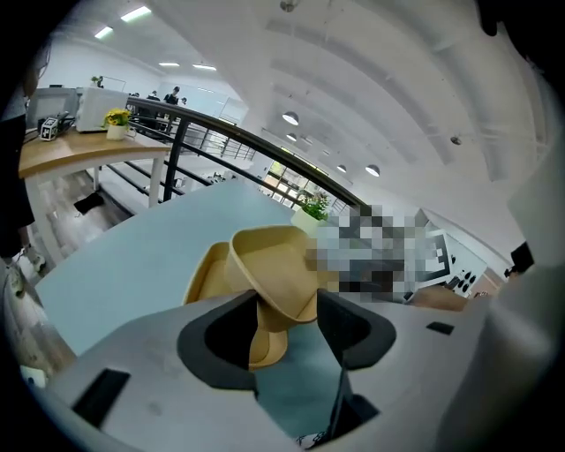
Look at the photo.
Question: Could you check if pixel (x=287, y=245) is closer to the camera than 0.08 meters?
A) Yes
B) No
Answer: B)

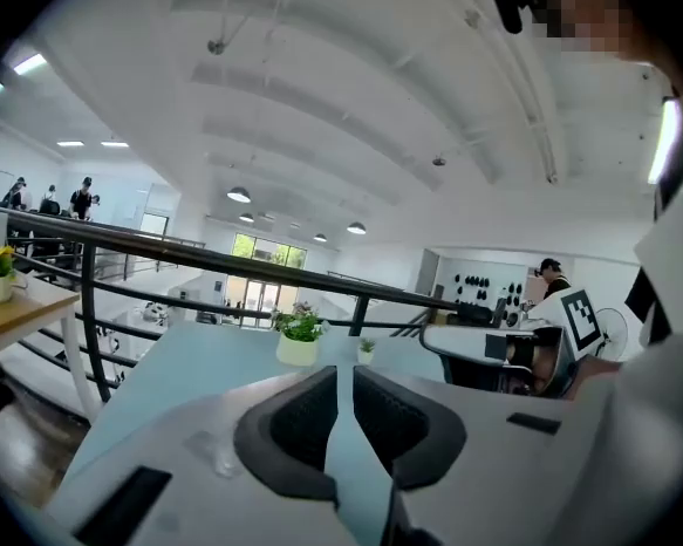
Question: Could you check if pixel (x=393, y=147) is closer to the camera than 7 meters?
A) No
B) Yes
Answer: B)

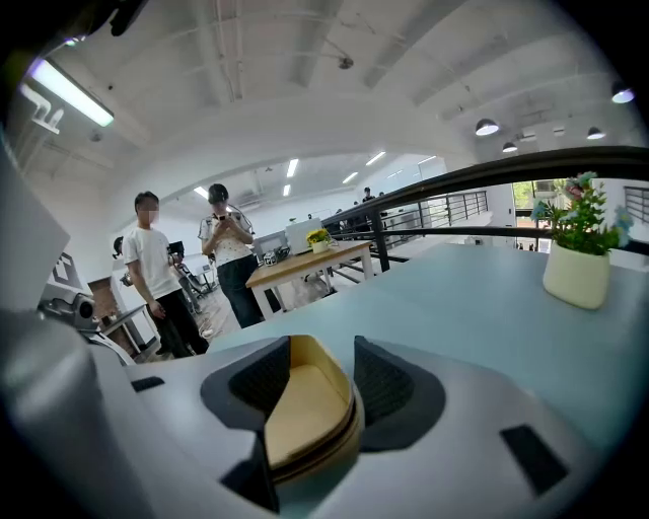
Question: Could you check if pixel (x=249, y=149) is closer to the camera than 0.8 meters?
A) No
B) Yes
Answer: A)

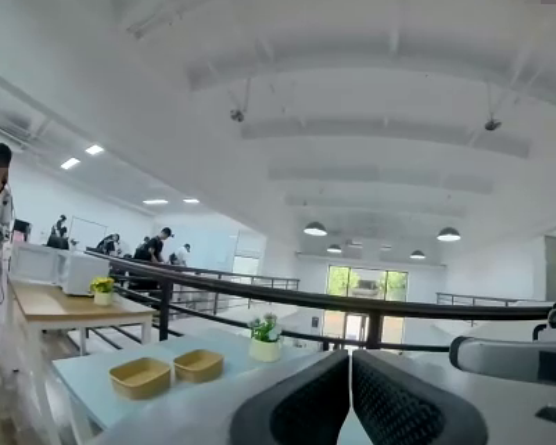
Question: Could you check if pixel (x=246, y=151) is closer to the camera than 2 meters?
A) Yes
B) No
Answer: B)

